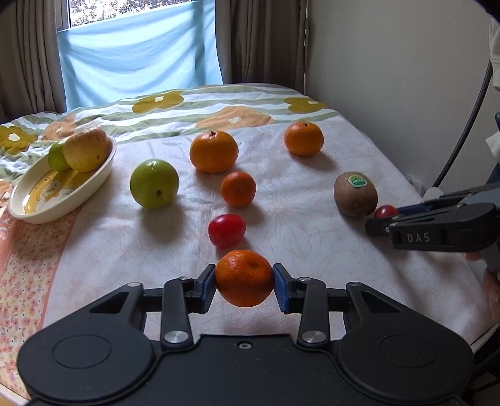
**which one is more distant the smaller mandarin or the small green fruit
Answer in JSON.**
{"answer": "small green fruit"}

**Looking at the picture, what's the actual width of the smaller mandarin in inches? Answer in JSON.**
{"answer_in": 1.4}

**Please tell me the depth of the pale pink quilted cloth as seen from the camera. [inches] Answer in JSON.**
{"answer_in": 9.2}

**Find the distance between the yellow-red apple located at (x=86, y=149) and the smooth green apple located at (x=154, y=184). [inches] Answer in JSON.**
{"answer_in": 5.7}

